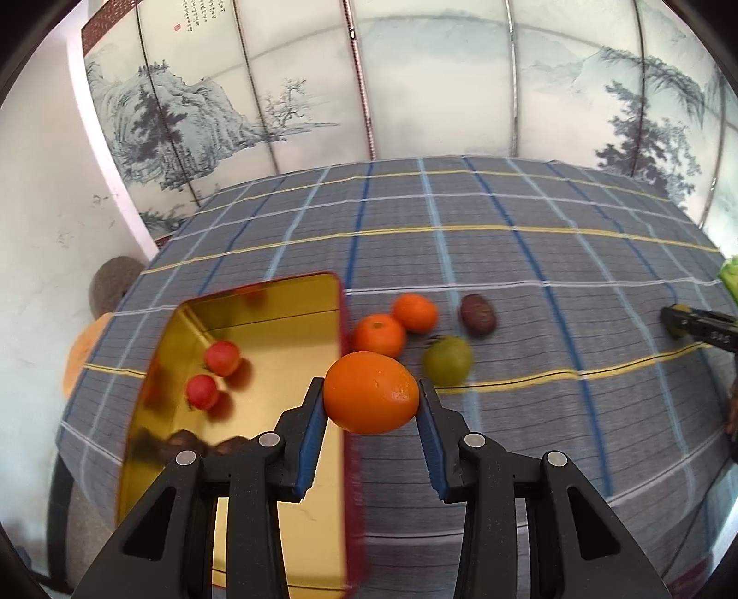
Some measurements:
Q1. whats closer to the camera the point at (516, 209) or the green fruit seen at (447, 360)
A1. The green fruit seen at (447, 360).

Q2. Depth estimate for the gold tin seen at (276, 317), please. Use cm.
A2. Around 26.9 centimetres.

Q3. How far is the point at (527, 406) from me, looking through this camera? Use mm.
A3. Around 177 millimetres.

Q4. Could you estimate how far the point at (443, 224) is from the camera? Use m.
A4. Around 0.352 metres.

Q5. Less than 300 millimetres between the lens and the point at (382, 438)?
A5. Yep.

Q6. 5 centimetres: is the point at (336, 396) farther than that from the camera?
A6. Yep.

